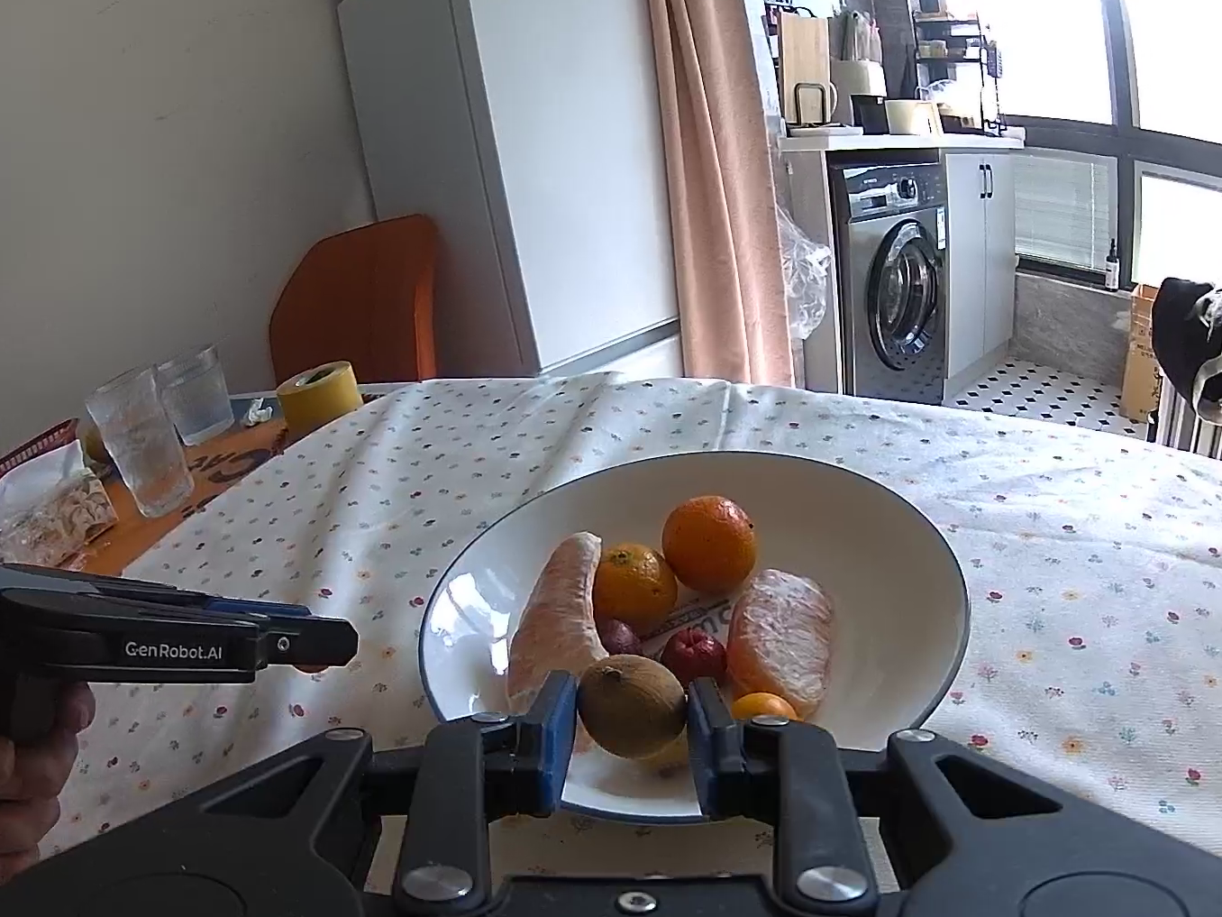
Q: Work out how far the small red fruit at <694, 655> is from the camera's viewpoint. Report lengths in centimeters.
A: Roughly 23.9 centimeters from the viewpoint.
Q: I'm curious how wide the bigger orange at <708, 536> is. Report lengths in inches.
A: It's about 1.5 inches across.
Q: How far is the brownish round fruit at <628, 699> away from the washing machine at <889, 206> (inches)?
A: ~71.0 inches
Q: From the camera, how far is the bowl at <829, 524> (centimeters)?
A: Roughly 29.3 centimeters.
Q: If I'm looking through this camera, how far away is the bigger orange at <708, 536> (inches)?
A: It's about 10.8 inches away.
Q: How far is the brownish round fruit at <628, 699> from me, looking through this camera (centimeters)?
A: 12.5 centimeters.
